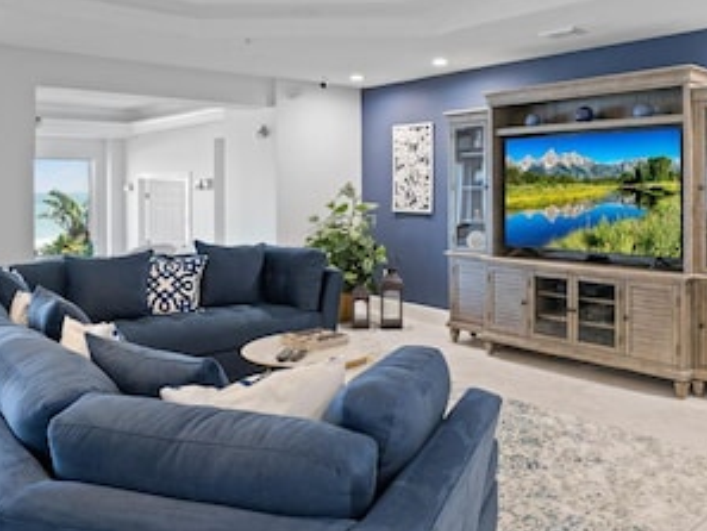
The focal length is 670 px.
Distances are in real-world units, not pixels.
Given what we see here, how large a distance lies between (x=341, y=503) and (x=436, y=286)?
18.2 feet

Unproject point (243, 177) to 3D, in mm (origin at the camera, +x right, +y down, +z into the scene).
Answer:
(-1137, -1015, 7722)

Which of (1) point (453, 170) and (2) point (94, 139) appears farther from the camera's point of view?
(2) point (94, 139)

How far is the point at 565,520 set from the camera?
2.77 metres

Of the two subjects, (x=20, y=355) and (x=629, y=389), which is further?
(x=629, y=389)

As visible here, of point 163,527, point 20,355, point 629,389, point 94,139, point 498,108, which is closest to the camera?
point 163,527

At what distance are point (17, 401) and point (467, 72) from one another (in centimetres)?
523

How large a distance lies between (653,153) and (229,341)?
3.24 m

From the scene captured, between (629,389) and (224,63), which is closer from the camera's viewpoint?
(629,389)

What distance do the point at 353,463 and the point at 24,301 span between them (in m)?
2.52

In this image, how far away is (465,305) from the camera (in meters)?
5.78

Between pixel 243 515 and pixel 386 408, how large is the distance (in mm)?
376

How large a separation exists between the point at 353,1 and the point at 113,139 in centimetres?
716

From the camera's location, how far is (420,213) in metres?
6.98

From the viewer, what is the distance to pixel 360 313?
7.25m

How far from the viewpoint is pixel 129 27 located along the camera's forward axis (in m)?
4.94

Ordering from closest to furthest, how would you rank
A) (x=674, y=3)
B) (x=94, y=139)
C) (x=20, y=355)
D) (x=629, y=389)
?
(x=20, y=355)
(x=674, y=3)
(x=629, y=389)
(x=94, y=139)

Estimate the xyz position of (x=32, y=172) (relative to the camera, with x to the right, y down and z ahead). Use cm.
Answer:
(-243, -77, 578)

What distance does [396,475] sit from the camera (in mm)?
1637

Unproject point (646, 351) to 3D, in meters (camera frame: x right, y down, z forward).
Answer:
(1.99, 0.58, 4.34)

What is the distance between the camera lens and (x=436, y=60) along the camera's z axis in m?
5.81

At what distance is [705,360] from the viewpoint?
410 centimetres

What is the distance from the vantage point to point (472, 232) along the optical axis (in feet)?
19.4
